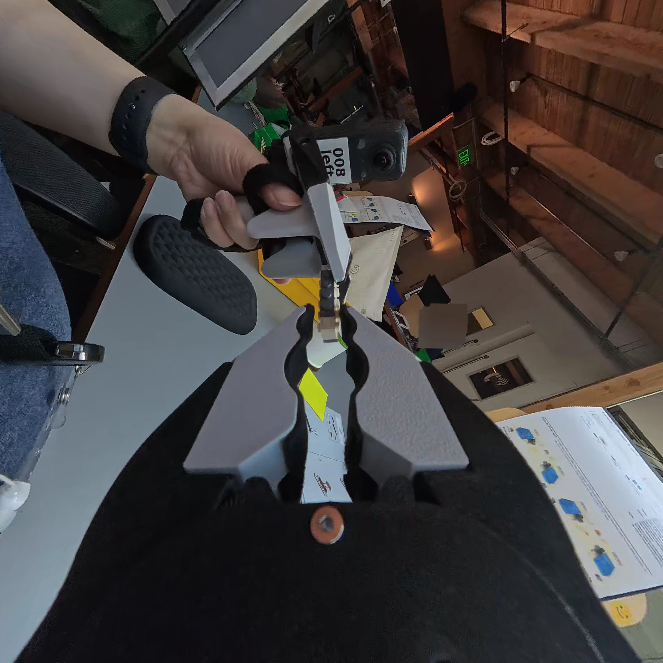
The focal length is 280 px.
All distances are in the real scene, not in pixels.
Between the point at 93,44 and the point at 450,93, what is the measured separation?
5941 mm

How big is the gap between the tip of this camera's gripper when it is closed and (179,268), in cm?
26.5

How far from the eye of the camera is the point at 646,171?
2.74 metres

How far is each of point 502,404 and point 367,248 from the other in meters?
4.57

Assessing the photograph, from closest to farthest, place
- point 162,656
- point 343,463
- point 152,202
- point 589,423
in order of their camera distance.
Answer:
point 162,656 < point 152,202 < point 343,463 < point 589,423

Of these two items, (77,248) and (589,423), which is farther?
(77,248)

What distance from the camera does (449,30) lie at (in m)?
3.87

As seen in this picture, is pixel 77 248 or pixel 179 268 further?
pixel 77 248

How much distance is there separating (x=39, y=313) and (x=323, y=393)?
0.46 m

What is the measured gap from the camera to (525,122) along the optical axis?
3.95 meters

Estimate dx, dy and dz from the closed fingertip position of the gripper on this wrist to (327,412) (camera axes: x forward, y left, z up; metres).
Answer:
(0.384, 0.007, -0.170)

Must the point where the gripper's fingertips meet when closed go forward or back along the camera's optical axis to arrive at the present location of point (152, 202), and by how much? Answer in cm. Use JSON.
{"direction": "forward", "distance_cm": 22.3}

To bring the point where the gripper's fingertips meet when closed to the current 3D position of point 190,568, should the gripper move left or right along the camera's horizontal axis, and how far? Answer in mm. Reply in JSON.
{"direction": "left", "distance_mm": 21}

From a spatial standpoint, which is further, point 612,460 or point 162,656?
point 612,460

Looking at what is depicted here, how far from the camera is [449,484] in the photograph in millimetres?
60

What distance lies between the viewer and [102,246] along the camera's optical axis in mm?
1124

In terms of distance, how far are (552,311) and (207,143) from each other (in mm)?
5604

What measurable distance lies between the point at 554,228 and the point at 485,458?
5792 mm

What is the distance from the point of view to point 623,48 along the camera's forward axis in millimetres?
2224

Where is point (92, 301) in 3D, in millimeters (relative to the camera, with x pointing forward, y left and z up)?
(265, 228, 29)

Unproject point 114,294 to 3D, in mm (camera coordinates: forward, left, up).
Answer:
(268, 209, 36)

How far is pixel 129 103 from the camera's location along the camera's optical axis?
0.696ft

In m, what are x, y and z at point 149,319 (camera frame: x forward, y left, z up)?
(0.289, 0.189, 0.012)

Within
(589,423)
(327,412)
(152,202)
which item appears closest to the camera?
(152,202)

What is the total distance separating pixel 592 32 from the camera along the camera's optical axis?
8.074ft

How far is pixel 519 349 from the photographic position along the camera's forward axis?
4466mm

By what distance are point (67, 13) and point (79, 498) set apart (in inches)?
41.30
